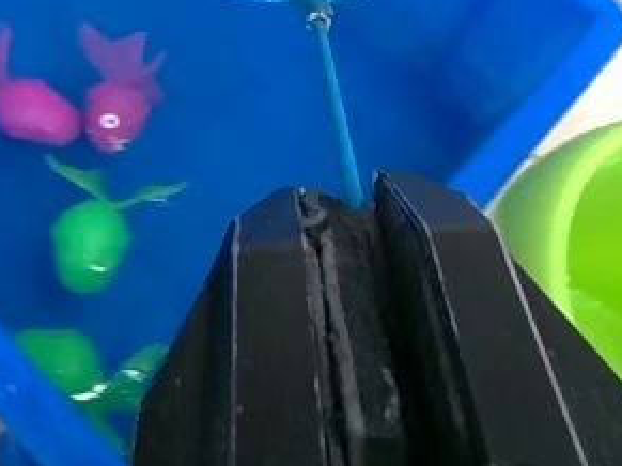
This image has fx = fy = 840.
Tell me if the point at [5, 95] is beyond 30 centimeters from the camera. No.
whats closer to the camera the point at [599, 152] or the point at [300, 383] The point at [300, 383] is nearer.
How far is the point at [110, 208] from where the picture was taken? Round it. About 22 centimeters from the camera.
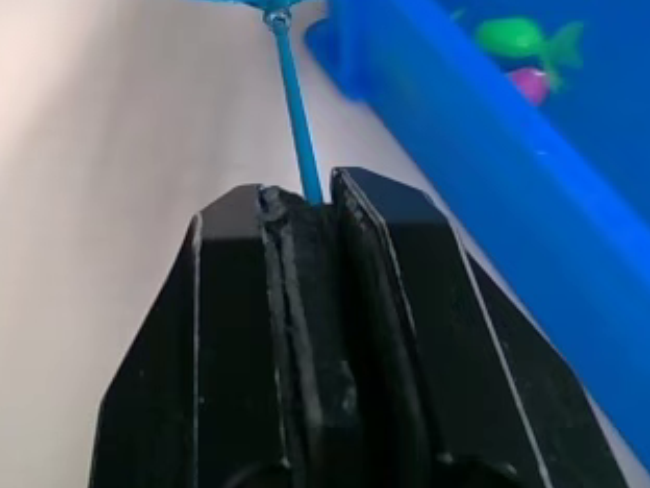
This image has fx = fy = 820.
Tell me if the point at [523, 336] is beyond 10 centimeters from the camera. No.
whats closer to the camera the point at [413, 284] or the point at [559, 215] The point at [413, 284] is nearer.
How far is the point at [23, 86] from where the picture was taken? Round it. About 33 centimeters from the camera.
